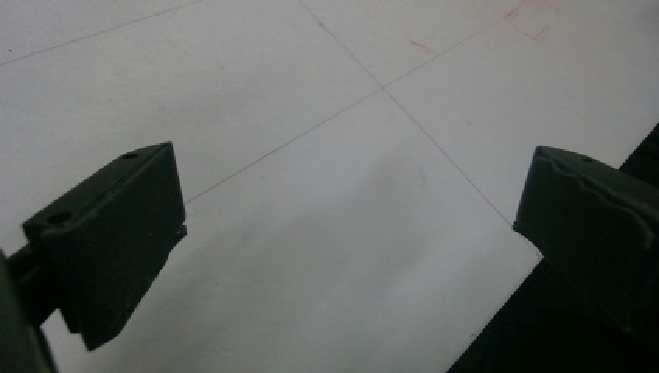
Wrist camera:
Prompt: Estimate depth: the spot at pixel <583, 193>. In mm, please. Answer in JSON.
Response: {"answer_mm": 66}

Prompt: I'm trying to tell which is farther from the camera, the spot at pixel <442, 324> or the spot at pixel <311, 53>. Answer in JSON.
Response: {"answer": "spot at pixel <311, 53>"}

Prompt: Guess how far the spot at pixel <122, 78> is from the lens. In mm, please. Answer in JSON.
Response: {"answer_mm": 145}

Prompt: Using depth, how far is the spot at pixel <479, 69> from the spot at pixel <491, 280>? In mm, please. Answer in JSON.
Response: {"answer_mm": 120}

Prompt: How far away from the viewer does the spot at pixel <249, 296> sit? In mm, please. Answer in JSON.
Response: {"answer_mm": 120}

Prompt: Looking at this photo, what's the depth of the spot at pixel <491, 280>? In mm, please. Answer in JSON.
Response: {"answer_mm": 141}

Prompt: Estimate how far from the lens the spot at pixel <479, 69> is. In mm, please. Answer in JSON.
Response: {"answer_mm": 192}

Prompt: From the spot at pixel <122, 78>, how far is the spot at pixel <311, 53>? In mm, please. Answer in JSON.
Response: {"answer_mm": 88}

